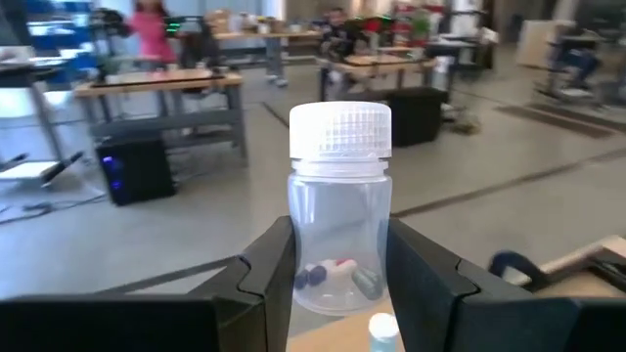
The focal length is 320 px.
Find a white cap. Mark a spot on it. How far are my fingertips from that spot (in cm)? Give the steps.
Where the fingertips would meet: pixel (344, 234), depth ~ 11.0 cm
White cap: pixel (339, 130), depth ~ 9.2 cm
Ahead = object depth - fingertip depth = 9.2 - 11.0 = -1.8 cm
Right of the fingertips ~ -0.3 cm
Down from the fingertips ~ -3.3 cm
Total distance = sqrt(ahead**2 + right**2 + down**2) = sqrt((-1.8)**2 + (-0.3)**2 + (-3.3)**2) = 3.8 cm
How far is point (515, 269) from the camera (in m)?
0.62
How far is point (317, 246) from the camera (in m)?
0.10
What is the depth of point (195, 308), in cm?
3.5
